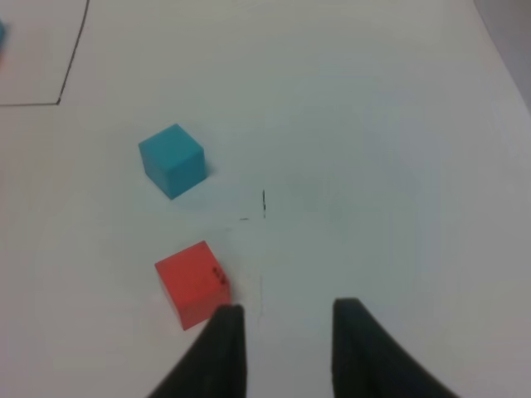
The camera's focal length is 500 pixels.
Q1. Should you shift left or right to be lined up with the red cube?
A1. Left

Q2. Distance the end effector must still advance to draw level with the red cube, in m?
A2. 0.204m

